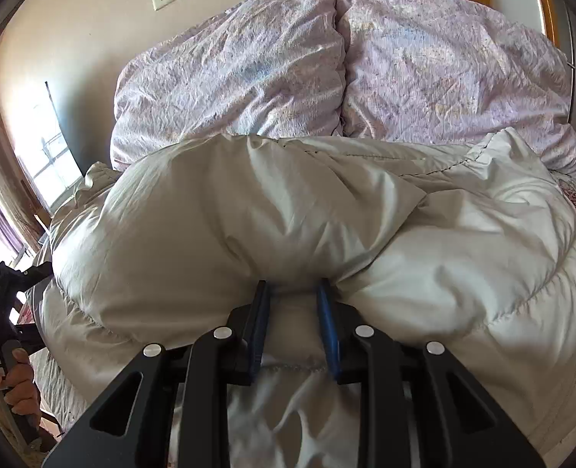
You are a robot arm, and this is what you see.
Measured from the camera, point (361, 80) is 30.3 centimetres away.
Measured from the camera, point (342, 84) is 32.0 centimetres away.
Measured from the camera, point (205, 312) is 11.1 centimetres away.
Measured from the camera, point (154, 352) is 6.5 centimetres away.
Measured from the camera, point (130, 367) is 5.5 centimetres away.
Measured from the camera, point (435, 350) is 6.2 centimetres away.
